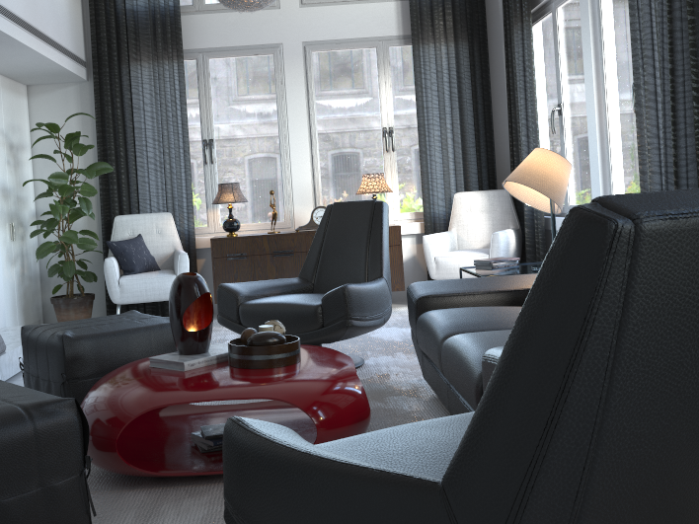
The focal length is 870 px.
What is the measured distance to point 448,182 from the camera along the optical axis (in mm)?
6784

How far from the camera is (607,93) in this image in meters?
5.04

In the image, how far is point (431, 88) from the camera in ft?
22.1

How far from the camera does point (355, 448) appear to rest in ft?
5.50

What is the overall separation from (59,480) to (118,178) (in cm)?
474

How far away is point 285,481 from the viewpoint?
1.43m

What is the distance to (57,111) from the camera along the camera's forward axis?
6.70 meters

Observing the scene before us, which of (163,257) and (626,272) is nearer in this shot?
(626,272)

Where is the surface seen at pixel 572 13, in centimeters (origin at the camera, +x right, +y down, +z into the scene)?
(142, -159, 558)

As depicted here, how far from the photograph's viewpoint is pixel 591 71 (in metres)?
5.14

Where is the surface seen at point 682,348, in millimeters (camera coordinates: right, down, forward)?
(436, 113, 1182)

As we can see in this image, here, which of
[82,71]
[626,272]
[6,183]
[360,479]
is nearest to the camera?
[626,272]

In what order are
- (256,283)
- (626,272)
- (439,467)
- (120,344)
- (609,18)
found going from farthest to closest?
(609,18)
(256,283)
(120,344)
(439,467)
(626,272)

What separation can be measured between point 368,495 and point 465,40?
587cm

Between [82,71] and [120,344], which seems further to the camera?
[82,71]

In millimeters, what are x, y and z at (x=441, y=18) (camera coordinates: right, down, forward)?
(716, -1892, 6738)

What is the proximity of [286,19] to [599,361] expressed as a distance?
19.8 ft

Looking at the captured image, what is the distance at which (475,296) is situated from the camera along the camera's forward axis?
3.76m

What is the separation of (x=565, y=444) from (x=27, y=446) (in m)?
1.46

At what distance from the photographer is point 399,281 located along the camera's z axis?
21.2ft

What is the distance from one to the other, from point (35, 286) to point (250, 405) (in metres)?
3.77

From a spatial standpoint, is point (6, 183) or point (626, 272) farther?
point (6, 183)

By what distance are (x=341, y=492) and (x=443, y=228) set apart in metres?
5.56
